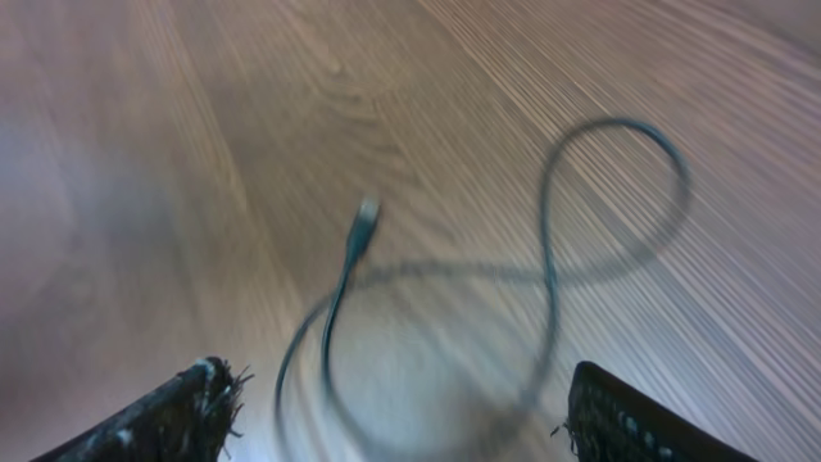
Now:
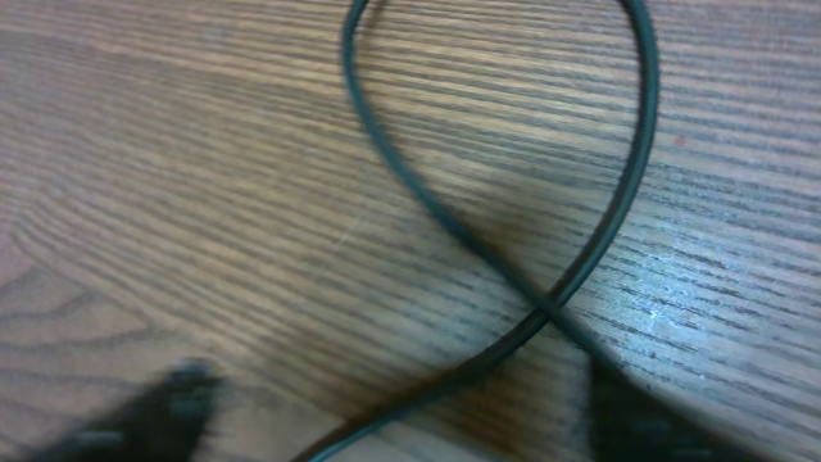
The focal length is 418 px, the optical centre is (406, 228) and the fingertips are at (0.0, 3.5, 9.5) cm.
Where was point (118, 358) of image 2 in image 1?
[394, 183]
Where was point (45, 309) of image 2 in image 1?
[373, 143]
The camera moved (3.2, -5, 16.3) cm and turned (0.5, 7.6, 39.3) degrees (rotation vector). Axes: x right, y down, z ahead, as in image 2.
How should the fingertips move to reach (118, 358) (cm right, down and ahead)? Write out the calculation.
Same point in image 1: (394, 183)
Lens distortion: small
With the camera's turn undone = (394, 183) rotated by (-0.5, -7.6, -39.3) degrees = (317, 222)
Disparity in x = 317 - 118 = 199 px
Pixels from centre = 317 - 406 = -89 px
Depth = (focal length · move right - pixels from centre · move ahead) / disparity = (418 · 3.2 - (-89) · 16.3) / 199 = (1337.6 - (-1450.7)) / 199 = 2788.3 / 199 = 14.0 cm
Right of the camera ≈ -9.8 cm
Down from the camera ≈ 4.4 cm
Offset = (right, down, depth) - fingertips = (-9.8, 4.4, 14.0) - (0.0, 3.5, 9.5) = (-9.8, 0.9, 4.5) cm
If I closed now, would that point be between the fingertips? no
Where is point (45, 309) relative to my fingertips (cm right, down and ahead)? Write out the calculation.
Same point in image 1: (373, 143)
Lens distortion: small
With the camera's turn undone = (373, 143) rotated by (-0.5, -7.6, -39.3) degrees = (274, 204)
Disparity in x = 274 - 45 = 229 px
Pixels from centre = 274 - 406 = -132 px
Depth = (focal length · move right - pixels from centre · move ahead) / disparity = (418 · 3.2 - (-132) · 16.3) / 229 = (1337.6 - (-2151.6)) / 229 = 3489.2 / 229 = 15.2 cm
Right of the camera ≈ -13.3 cm
Down from the camera ≈ 3.0 cm
Offset = (right, down, depth) - fingertips = (-13.3, 3.0, 15.2) - (0.0, 3.5, 9.5) = (-13.3, -0.5, 5.7) cm
If I closed now, would that point be between the fingertips? no
